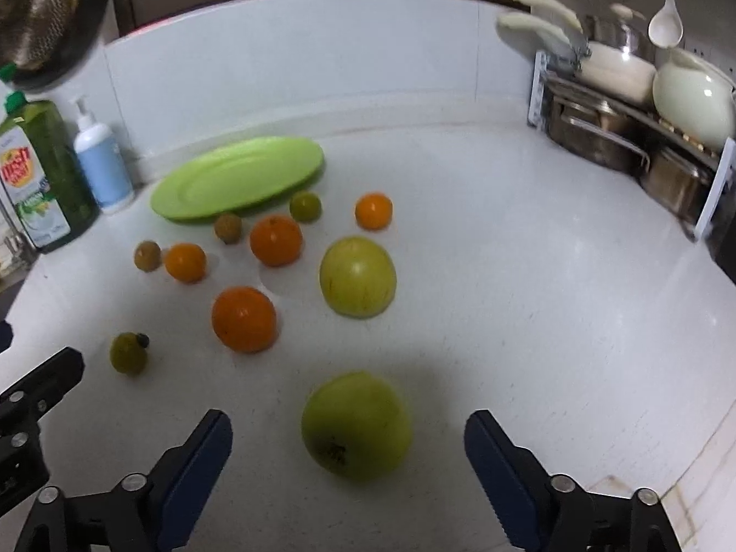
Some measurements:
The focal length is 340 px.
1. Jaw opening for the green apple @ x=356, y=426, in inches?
2 inches, roughly.
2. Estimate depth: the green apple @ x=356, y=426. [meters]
It's 0.13 meters away.
